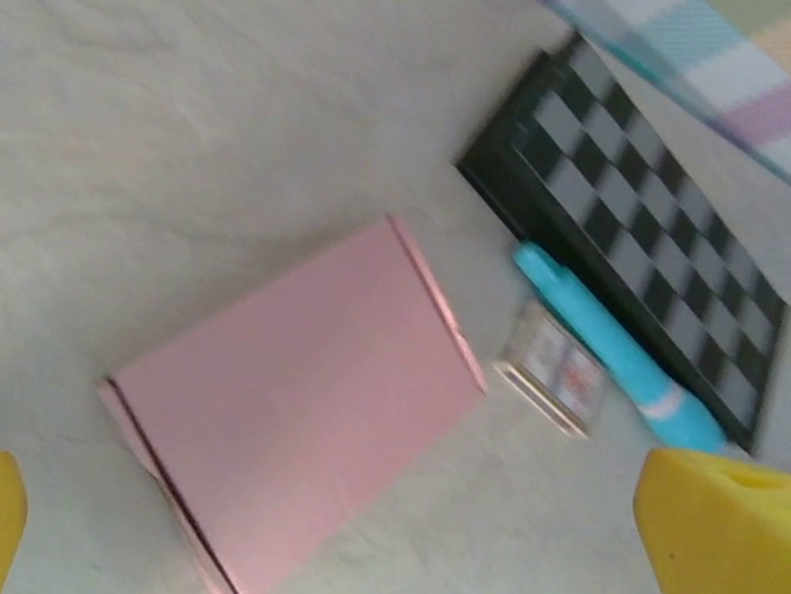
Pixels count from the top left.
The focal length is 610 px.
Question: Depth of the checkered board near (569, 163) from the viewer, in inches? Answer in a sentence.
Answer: The distance from the camera to the checkered board near (569, 163) is 18.8 in.

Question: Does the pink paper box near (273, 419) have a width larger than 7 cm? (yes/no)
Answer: yes

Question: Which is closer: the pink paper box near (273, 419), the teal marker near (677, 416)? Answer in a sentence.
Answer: Comparing how far the pink paper box near (273, 419) and the teal marker near (677, 416) are from the camera, the nearer is the pink paper box.

